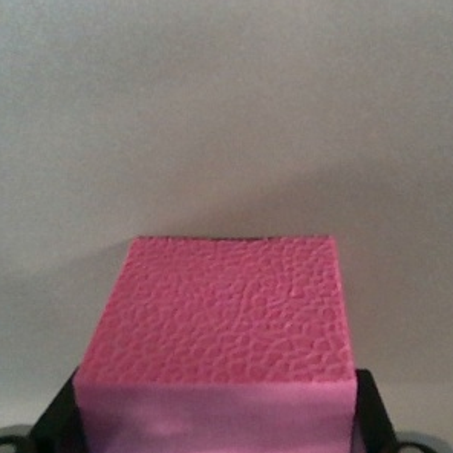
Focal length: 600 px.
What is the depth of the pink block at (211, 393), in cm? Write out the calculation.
Actual span: about 5.8 cm
Opposite edges: (77, 393), (354, 393)
Span in the image = 354 - 77 = 277 px
Depth = focal length * actual span / span in the image = 600 * 5.8 / 277 = 12.6 cm
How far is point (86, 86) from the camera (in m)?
0.157
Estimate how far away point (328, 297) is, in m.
0.147
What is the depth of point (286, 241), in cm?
17.2
